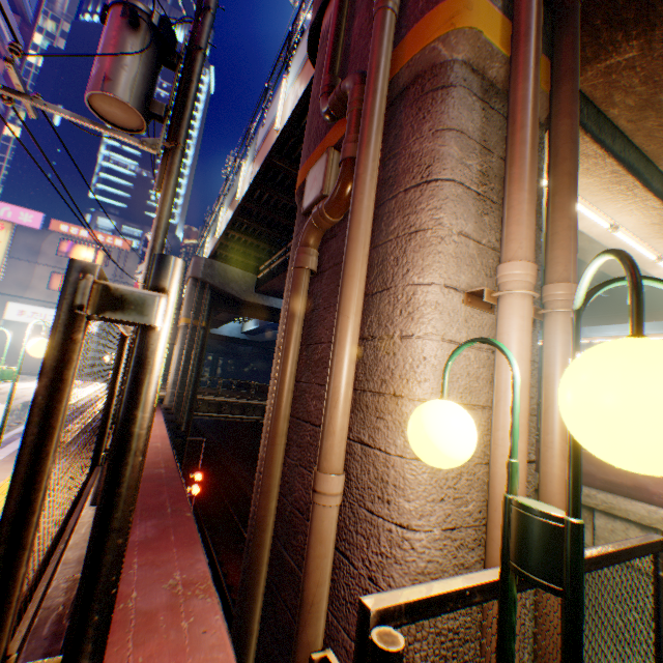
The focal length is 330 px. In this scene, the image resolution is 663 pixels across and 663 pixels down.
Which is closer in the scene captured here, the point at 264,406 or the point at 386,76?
the point at 386,76

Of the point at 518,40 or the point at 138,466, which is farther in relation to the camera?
the point at 518,40

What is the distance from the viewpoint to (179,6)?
69.9 meters

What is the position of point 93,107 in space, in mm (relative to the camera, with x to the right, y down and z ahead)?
(-3566, -3364, 4973)

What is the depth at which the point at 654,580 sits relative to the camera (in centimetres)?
210

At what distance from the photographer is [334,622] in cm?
235

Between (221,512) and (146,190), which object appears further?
(146,190)

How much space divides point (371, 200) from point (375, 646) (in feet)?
8.25

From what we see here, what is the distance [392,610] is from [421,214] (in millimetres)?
2280

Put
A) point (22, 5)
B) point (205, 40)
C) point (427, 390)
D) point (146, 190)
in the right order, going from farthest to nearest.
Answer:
1. point (146, 190)
2. point (22, 5)
3. point (205, 40)
4. point (427, 390)

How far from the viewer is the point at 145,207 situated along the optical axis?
56562mm

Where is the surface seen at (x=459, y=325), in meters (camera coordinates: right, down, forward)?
(0.90, -0.04, 2.32)

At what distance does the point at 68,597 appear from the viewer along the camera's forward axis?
8.91 ft

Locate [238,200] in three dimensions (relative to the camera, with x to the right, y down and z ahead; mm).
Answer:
(-4040, -5710, 14445)

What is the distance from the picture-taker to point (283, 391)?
10.7 ft

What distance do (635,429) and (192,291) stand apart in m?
23.7

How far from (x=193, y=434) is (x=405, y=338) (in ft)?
169

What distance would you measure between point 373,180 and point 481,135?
93 cm

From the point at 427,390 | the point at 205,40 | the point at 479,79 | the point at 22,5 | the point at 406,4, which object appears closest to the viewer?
the point at 427,390

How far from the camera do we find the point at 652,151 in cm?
613

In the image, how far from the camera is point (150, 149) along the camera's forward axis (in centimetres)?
515

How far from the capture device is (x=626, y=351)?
2.15 feet

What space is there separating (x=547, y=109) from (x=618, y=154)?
13.8 feet
